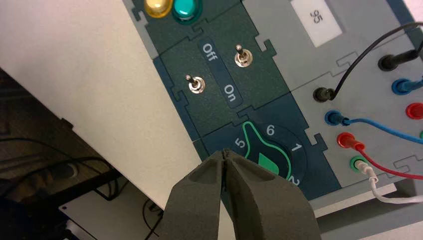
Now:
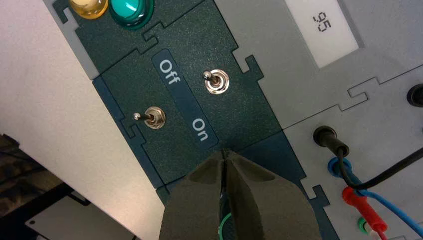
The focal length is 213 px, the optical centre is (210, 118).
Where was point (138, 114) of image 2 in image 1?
[189, 76]
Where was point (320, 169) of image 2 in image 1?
[319, 121]
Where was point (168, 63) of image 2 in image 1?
[209, 46]
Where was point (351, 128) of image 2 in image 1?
[340, 88]
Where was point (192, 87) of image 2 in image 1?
[225, 62]
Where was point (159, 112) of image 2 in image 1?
[201, 80]
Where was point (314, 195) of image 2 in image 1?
[315, 142]
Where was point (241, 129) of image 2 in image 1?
[260, 92]
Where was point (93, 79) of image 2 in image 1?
[153, 59]
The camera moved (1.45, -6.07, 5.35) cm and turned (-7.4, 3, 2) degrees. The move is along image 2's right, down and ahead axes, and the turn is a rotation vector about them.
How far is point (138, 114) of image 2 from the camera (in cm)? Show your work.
In image 1: (189, 76)
Lens distortion: small
Without the rotation = (189, 76) rotated by (7.4, -3, -2) degrees = (175, 47)
Parallax in y = 47 - 114 = -67 px
Pixels from centre = 47 - 118 = -71 px
Depth = (focal length * move down - pixels from centre * move ahead) / parallax = (213 * (-6.07) - (-71) * 5.35) / (-67) = (-1292.91 - (-379.85)) / (-67) = -913.06 / (-67) = 13.6 cm
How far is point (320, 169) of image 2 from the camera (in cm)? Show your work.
In image 1: (319, 121)
Lens distortion: small
Without the rotation = (319, 121) rotated by (7.4, -3, -2) degrees = (306, 90)
Parallax in y = 90 - 169 = -79 px
Pixels from centre = 90 - 118 = -28 px
Depth = (focal length * move down - pixels from centre * move ahead) / parallax = (213 * (-6.07) - (-28) * 5.35) / (-79) = (-1292.91 - (-149.8)) / (-79) = -1143.11 / (-79) = 14.5 cm
